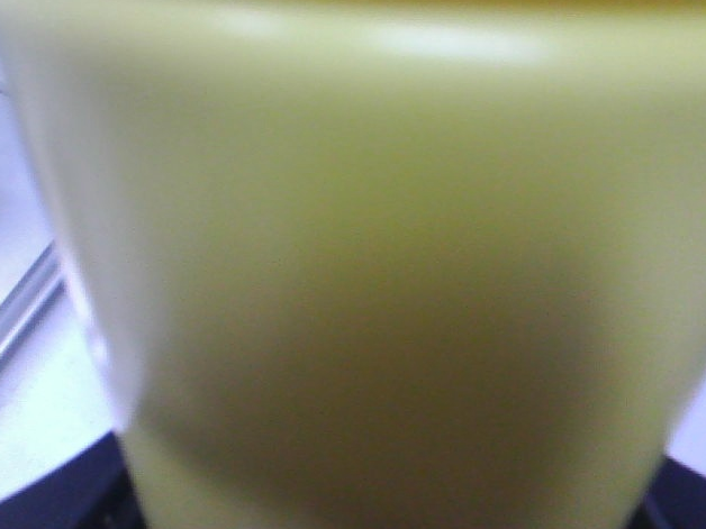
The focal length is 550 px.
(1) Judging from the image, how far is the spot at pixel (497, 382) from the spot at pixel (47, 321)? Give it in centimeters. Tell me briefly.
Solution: Best guess: 26 centimeters.
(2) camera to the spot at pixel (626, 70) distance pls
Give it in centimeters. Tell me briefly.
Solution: About 7 centimeters from the camera.
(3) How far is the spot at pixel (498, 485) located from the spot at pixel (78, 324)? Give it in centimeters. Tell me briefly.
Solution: 25 centimeters or so.
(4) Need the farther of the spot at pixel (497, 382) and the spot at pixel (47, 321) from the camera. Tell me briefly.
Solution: The farther one is the spot at pixel (47, 321).
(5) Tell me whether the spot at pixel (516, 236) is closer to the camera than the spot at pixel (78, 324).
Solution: yes
